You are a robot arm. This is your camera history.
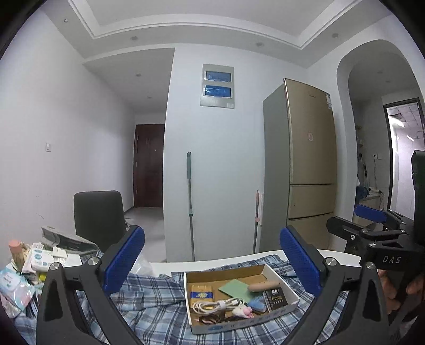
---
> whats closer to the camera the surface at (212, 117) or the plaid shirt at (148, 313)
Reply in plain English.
the plaid shirt at (148, 313)
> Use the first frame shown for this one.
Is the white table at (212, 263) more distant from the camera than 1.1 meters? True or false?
false
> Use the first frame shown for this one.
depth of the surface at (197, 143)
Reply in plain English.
Somewhere near 1.44 meters.
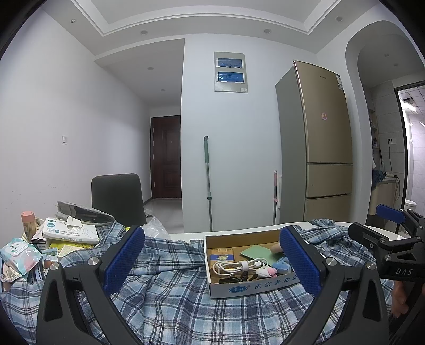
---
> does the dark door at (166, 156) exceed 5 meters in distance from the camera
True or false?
false
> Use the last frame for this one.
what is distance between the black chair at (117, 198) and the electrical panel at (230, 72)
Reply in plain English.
1.50 meters
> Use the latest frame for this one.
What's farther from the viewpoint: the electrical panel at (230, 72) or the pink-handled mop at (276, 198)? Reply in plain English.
The electrical panel lies farther out.
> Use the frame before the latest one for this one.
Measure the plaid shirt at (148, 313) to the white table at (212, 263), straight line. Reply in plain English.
That's roughly 0.30 meters.
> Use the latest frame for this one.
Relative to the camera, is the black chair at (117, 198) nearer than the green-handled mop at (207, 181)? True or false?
true
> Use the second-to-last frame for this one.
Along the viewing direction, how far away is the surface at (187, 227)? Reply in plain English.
1.46 meters from the camera.
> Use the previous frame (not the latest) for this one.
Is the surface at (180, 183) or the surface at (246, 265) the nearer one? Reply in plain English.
The surface at (246, 265) is closer.
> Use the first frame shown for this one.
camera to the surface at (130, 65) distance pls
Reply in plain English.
It's roughly 1.61 meters from the lens.
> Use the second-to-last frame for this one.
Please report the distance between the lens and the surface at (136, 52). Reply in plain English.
Roughly 1.33 meters.
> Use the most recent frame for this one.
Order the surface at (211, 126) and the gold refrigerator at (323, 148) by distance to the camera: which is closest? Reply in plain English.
The gold refrigerator at (323, 148) is closest.
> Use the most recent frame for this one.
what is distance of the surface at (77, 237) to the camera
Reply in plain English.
Around 0.29 meters.
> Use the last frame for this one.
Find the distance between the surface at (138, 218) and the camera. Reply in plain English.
Its depth is about 1.03 meters.
